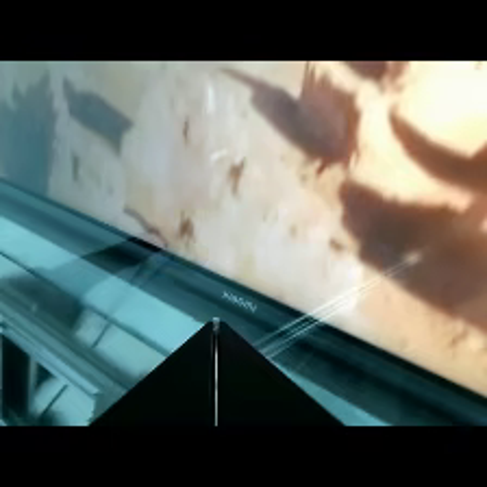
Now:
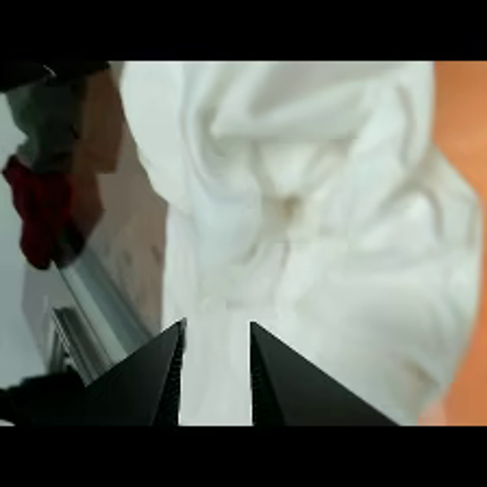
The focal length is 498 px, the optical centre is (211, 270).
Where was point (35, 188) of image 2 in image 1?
out of view
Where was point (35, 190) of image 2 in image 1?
out of view
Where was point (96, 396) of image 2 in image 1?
on the gripper
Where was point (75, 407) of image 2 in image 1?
on the gripper
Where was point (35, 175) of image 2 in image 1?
out of view
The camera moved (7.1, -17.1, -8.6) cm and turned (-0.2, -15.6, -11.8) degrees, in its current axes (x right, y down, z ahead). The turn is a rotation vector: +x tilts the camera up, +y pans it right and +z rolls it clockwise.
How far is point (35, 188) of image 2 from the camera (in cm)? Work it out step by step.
Match in image 1: out of view, so can't triangulate
Depth by eye ≈ 77.7 cm
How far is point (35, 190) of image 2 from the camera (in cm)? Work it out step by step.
Match in image 1: out of view, so can't triangulate
Depth by eye ≈ 77.8 cm
